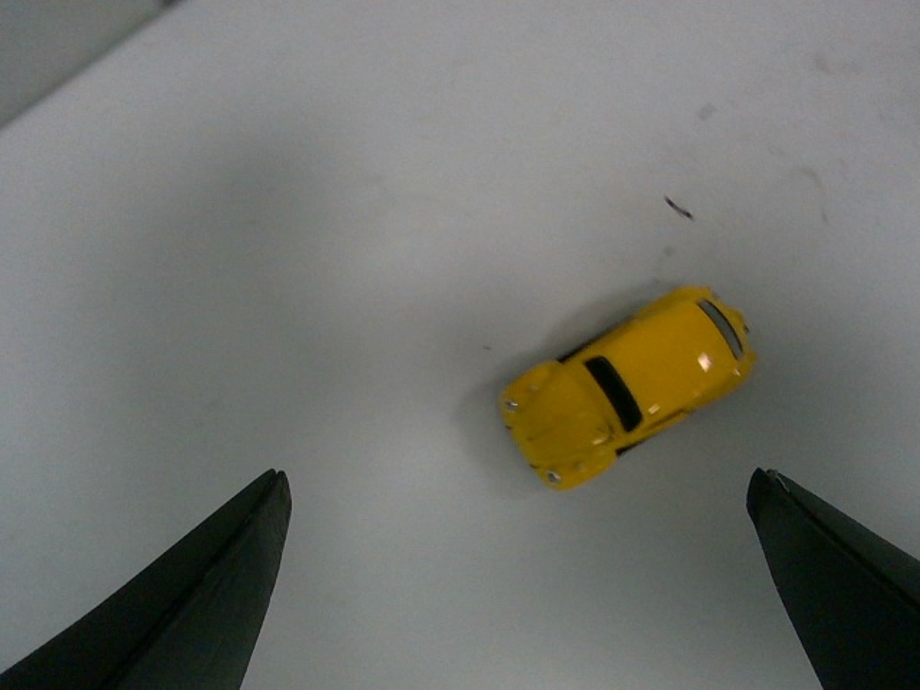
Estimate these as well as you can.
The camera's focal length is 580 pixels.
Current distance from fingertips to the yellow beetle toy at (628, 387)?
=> approx 4.2 in
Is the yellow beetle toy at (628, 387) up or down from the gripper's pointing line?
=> down
